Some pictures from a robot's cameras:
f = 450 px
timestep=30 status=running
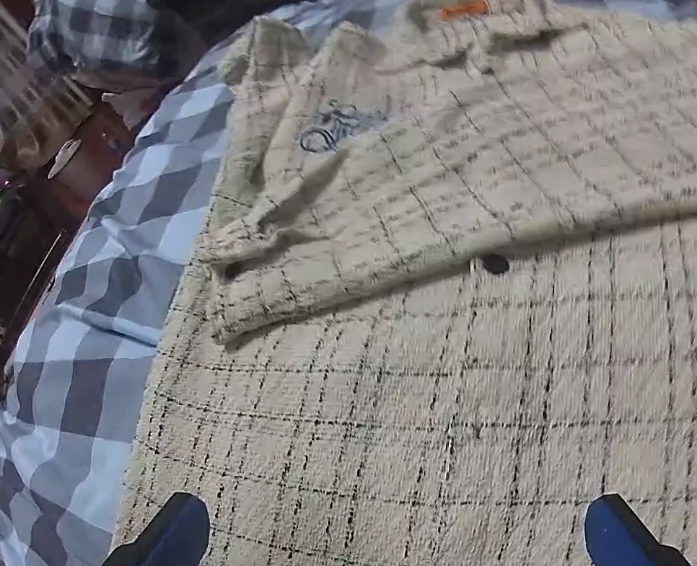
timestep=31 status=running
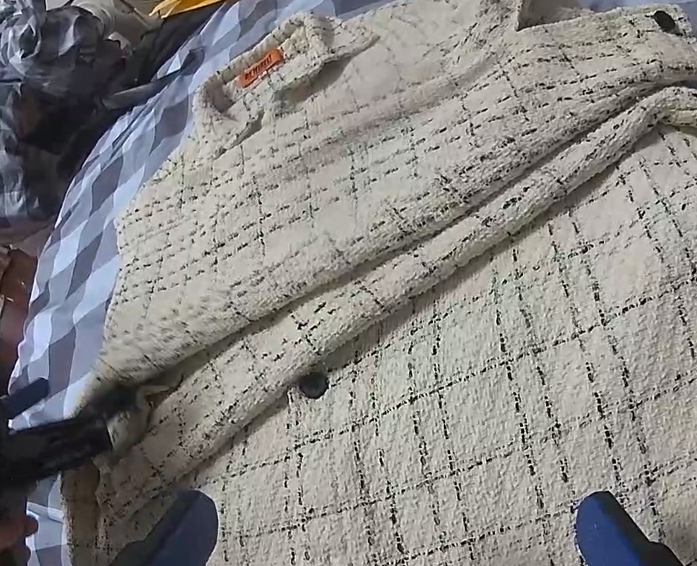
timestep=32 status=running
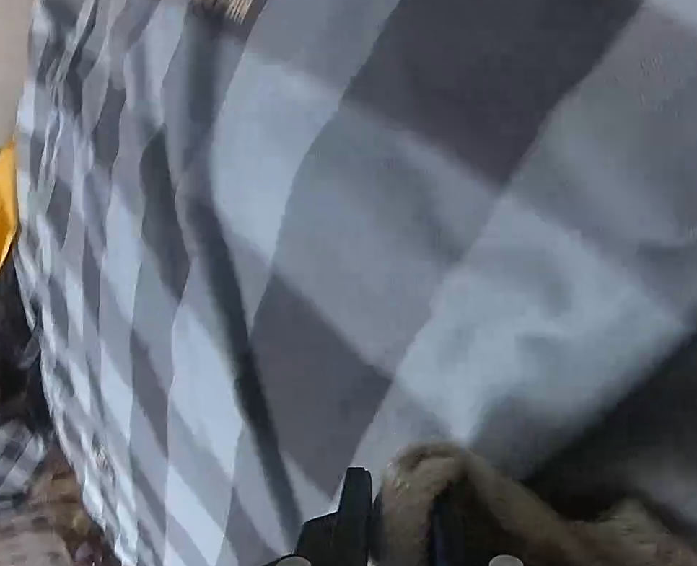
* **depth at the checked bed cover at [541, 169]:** 8.5 cm
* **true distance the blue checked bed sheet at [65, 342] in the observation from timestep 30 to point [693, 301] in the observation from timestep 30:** 46.4 cm
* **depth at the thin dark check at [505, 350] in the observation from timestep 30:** 17.1 cm
